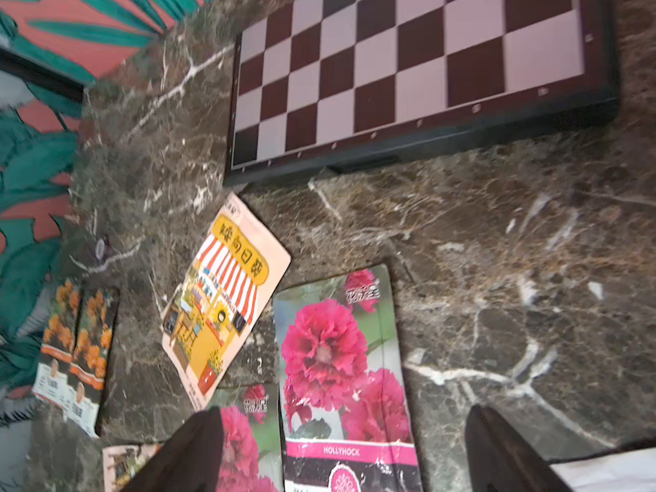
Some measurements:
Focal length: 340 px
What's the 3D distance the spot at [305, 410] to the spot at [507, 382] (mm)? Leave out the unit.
143
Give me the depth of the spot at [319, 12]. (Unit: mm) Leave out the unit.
263
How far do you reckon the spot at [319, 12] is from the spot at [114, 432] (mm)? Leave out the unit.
474
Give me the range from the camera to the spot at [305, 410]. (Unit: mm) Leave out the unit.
257
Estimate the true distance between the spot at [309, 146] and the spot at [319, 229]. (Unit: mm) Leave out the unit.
61
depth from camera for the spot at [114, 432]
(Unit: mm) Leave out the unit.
413
